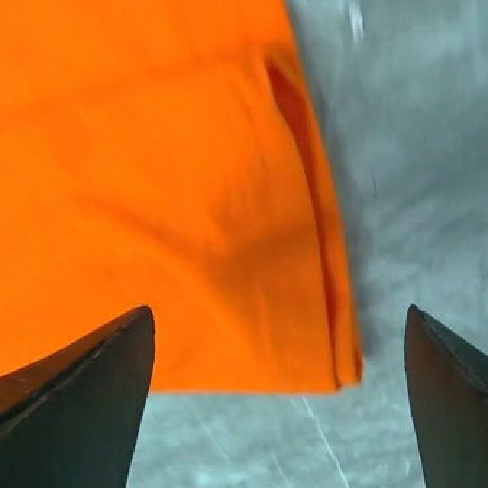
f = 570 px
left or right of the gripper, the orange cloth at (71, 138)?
Left, judging by the image.
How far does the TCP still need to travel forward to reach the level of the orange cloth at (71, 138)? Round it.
It's 6 cm.
